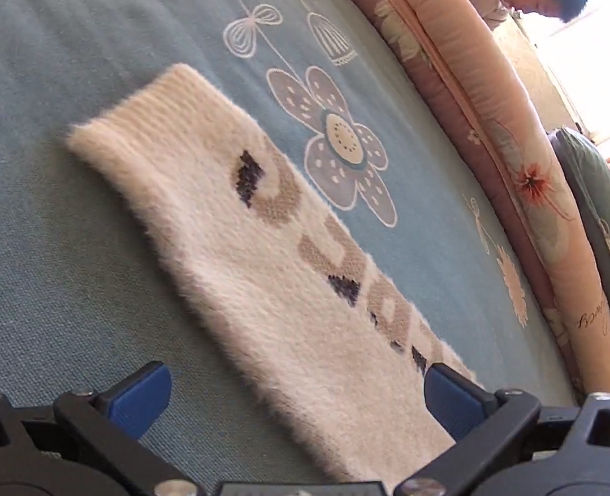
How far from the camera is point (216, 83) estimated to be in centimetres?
26.2

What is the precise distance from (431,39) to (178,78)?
0.649 m

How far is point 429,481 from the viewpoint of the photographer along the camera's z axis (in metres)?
0.062

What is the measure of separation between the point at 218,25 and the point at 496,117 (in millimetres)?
585

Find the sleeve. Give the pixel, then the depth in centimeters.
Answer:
(247, 248), 20.8 centimeters

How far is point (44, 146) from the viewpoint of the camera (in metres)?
0.155

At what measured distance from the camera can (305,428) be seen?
181 millimetres

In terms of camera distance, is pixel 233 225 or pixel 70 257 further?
pixel 233 225

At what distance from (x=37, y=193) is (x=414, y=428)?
0.243m

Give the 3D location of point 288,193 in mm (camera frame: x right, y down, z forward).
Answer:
(-10, -33, 249)

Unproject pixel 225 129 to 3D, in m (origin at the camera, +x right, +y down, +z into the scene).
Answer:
(-0.044, -0.066, 0.225)

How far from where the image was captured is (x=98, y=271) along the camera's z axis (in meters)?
0.154

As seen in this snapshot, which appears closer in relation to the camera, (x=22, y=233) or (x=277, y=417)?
(x=22, y=233)

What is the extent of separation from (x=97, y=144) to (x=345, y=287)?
16.0cm

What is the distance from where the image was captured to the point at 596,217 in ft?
2.581

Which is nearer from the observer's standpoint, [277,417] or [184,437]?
[184,437]

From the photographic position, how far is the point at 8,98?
0.147 meters

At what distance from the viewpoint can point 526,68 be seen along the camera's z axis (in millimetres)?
1917
